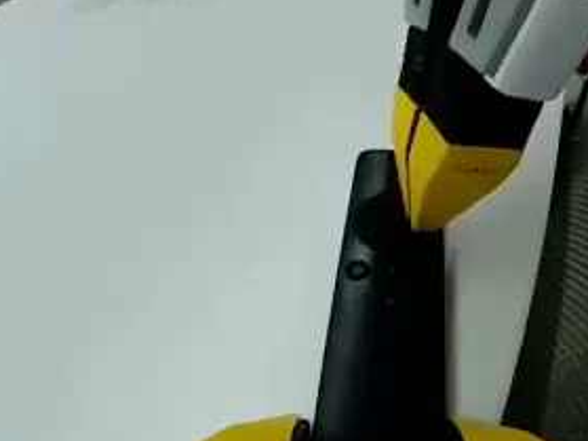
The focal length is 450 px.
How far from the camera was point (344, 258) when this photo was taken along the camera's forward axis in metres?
0.15

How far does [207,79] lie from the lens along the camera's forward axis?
0.968ft

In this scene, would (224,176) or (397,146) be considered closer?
(397,146)

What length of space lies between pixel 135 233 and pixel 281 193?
71 millimetres

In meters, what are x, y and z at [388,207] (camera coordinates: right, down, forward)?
(0.036, -0.005, 0.166)

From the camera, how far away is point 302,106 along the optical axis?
0.823 feet

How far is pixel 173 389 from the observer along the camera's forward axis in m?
0.14

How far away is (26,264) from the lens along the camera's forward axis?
197mm

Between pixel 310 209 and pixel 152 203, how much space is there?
8.0 centimetres

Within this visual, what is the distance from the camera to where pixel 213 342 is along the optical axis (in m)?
0.15

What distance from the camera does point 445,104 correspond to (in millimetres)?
108

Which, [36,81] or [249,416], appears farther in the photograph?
[36,81]

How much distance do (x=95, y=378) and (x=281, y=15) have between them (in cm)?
32.4

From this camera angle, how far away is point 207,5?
1.368 feet

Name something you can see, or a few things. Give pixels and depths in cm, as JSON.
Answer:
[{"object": "black remote control", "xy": [378, 351], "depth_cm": 12.5}, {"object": "white table", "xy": [45, 245], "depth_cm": 20.5}]

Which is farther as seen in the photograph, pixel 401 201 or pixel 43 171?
pixel 43 171

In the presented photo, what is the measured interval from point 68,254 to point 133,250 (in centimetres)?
3.9

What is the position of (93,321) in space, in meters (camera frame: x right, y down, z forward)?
(-0.084, 0.041, 0.169)
